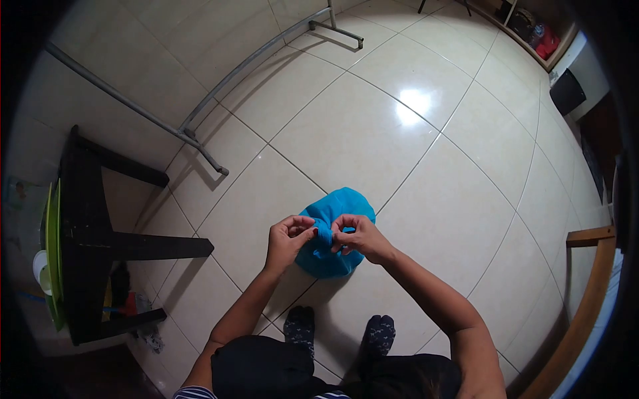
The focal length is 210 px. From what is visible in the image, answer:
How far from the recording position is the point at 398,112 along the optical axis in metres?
0.58

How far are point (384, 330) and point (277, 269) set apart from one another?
37.0 centimetres

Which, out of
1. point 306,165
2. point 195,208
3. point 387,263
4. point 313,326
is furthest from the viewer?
point 195,208

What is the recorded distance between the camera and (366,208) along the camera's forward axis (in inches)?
18.22

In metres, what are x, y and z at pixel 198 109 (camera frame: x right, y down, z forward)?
(-0.361, -0.284, 0.499)

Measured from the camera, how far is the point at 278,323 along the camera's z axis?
53.1 centimetres

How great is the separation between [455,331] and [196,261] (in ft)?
2.44

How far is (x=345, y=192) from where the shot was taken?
0.46 meters

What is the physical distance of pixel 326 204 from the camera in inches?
16.46

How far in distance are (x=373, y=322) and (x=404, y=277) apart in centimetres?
26.7

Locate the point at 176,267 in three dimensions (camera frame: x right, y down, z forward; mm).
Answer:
(-615, 285, 712)

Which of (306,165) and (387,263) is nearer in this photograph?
(387,263)

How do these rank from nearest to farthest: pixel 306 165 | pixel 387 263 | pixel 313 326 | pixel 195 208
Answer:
1. pixel 387 263
2. pixel 313 326
3. pixel 306 165
4. pixel 195 208

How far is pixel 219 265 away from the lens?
58.6 cm

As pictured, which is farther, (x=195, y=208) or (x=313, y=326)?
(x=195, y=208)

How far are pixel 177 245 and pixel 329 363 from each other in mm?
829

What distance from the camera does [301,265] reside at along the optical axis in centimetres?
49.8

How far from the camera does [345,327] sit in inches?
19.50

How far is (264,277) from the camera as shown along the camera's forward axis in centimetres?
32.2

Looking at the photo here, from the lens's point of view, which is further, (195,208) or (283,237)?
(195,208)

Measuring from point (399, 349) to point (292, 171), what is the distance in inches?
24.87

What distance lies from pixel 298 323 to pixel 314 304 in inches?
2.97

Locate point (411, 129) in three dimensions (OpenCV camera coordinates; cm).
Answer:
(29.4, -22.6, 56.2)
